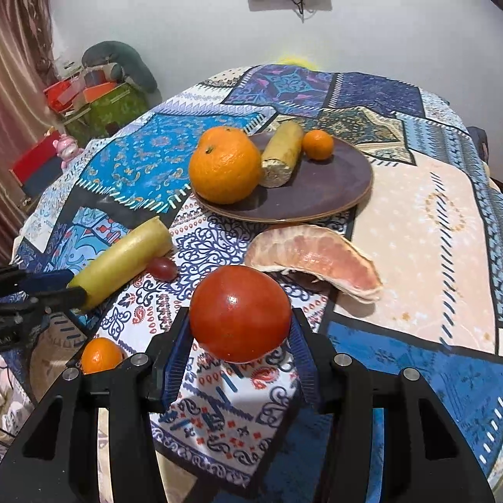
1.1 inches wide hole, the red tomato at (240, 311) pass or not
no
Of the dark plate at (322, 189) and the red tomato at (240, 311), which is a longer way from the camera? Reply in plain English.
Given the dark plate at (322, 189) and the red tomato at (240, 311), the farther one from the lens is the dark plate.
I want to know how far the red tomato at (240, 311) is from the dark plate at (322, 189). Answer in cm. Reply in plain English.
The vector from the red tomato at (240, 311) to the dark plate at (322, 189) has a length of 17 centimeters.
